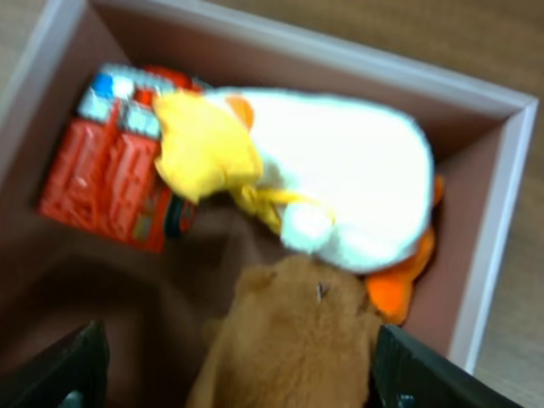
Operator: For someone standing opposite the camera and facing it, is the white toy at [317, 159] to their right or left of the red toy fire truck at [109, 197]?
A) left
B) right
Robot: A
Operator: If a pointer moved straight across the picture from left to right, would it pass the red toy fire truck at [109, 197] before the white toy at [317, 159]?
A) yes
B) no
Robot: A
Operator: If the container at [23, 277] were nudged away from the picture's centre line, which way would it travel, right or left?
A) right
B) left
Robot: B
